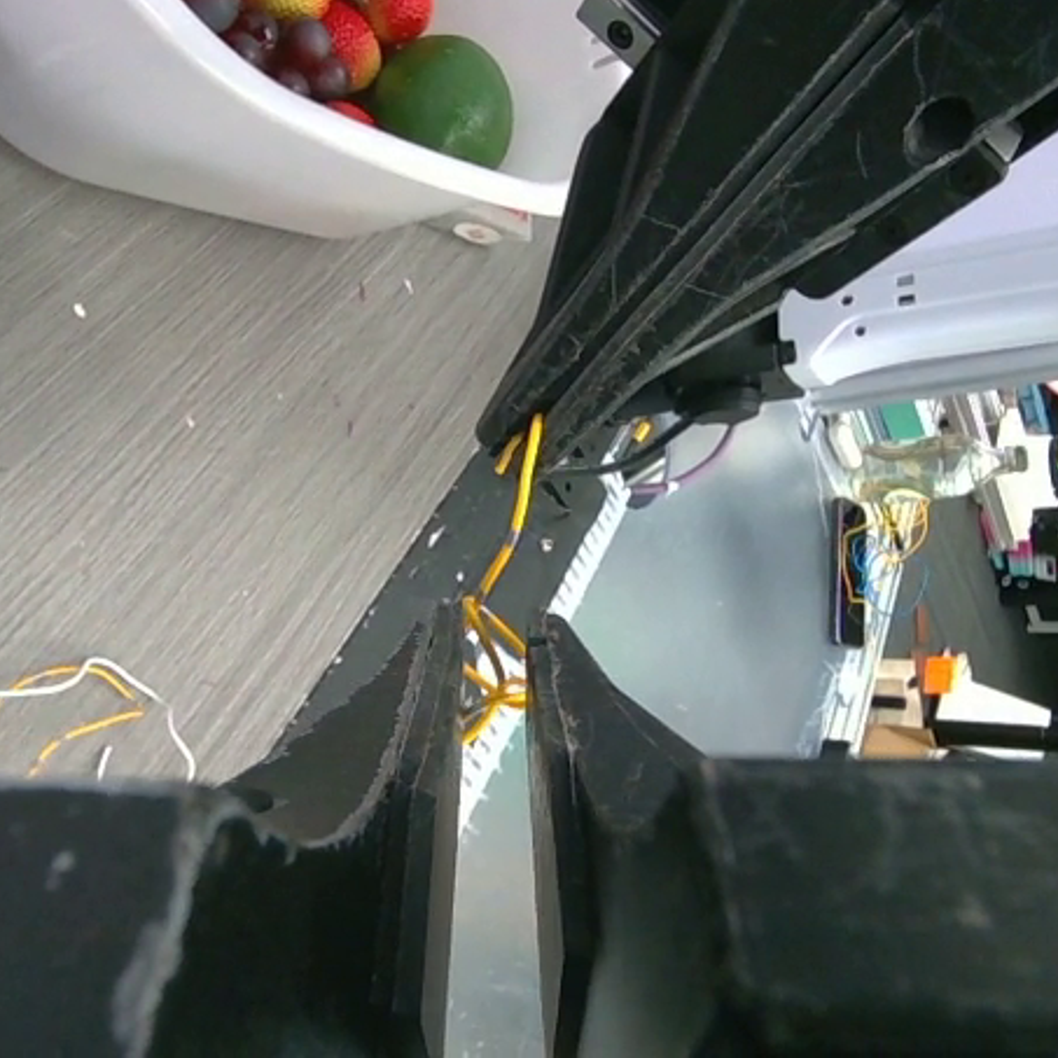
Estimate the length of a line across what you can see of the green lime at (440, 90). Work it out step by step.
Real size ≈ 6.1 cm
Edges: (383, 69), (512, 117)
Apparent size = √((512 − 383)² + (117 − 69)²) = 138 px
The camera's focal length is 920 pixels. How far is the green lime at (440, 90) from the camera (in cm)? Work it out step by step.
Depth = focal length × real size ÷ apparent size = 920 × 6.1 ÷ 138 = 40.7 cm
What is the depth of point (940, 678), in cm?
340.7
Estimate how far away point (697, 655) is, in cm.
70.5
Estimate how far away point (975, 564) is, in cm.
436.2
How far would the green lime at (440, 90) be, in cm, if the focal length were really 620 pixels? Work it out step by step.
Depth = focal length × real size ÷ apparent size = 620 × 6.1 ÷ 138 = 27.4 cm
